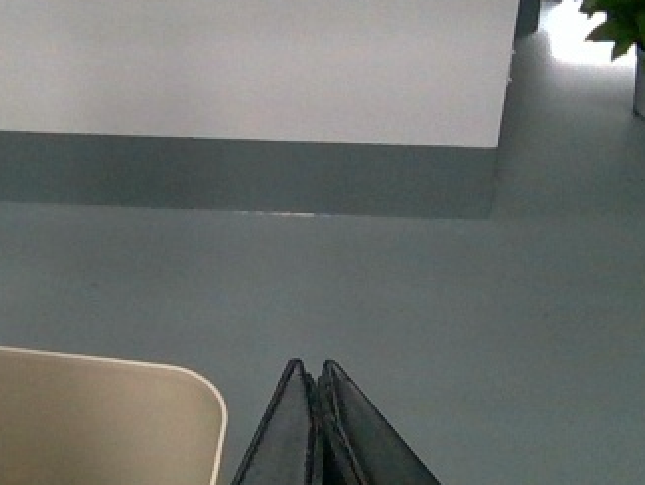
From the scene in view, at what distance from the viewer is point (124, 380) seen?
55.9 cm

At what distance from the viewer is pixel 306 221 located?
3.809 feet

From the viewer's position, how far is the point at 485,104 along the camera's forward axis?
3.538 feet

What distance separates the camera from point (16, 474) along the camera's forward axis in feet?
2.038

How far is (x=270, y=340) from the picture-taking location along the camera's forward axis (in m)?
0.941

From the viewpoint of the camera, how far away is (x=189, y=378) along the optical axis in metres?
0.544

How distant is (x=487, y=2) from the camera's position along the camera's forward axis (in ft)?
3.255
